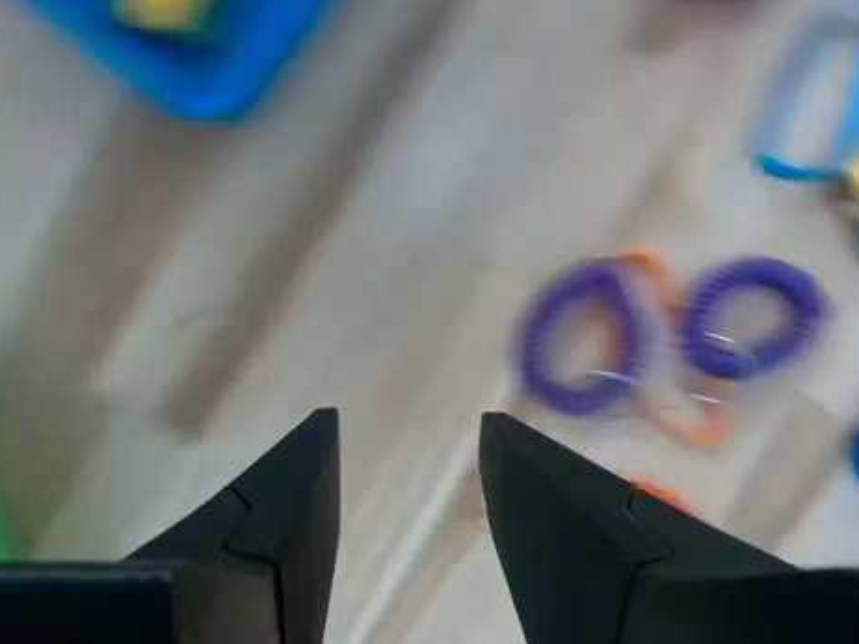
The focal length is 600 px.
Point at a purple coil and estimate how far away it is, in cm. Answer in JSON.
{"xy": [750, 274], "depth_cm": 21.4}
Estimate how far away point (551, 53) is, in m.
0.217
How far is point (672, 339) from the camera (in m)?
0.222
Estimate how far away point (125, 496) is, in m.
0.214
